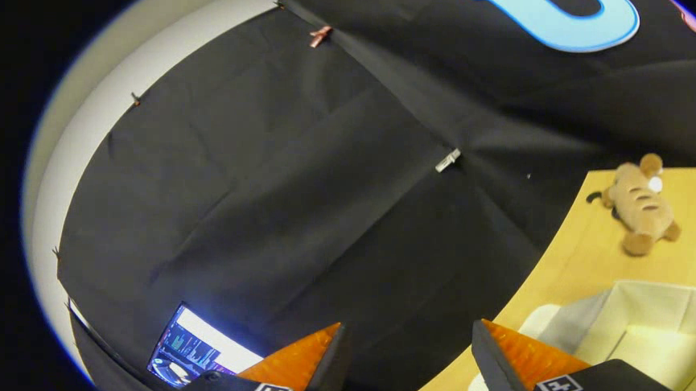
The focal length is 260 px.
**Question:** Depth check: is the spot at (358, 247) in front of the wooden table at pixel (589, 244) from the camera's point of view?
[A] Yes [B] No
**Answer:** B

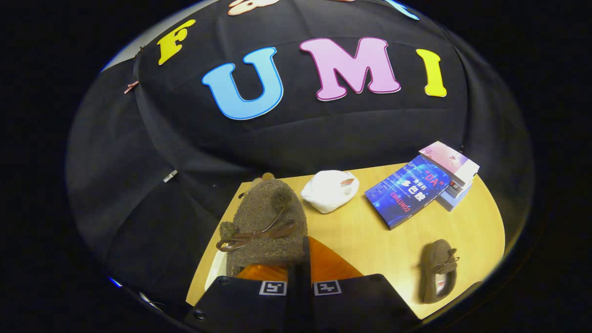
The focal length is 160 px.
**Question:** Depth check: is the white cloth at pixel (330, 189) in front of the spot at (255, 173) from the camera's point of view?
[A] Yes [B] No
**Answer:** A

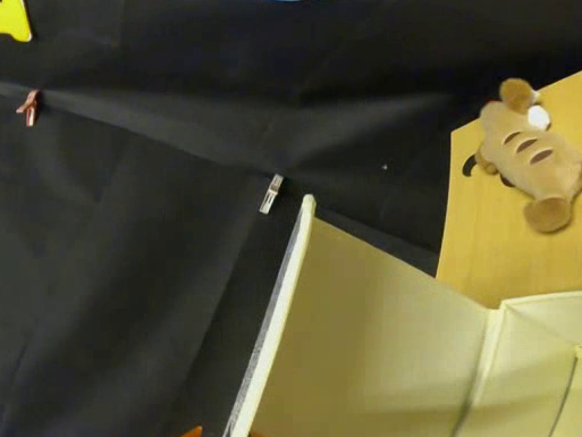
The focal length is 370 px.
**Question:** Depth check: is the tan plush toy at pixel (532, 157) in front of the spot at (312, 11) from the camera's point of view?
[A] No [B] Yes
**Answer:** B

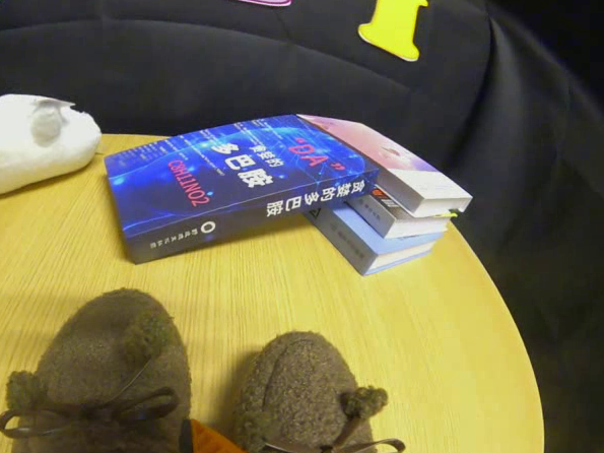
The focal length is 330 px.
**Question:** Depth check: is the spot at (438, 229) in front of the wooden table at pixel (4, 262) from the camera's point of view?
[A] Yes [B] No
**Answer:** B

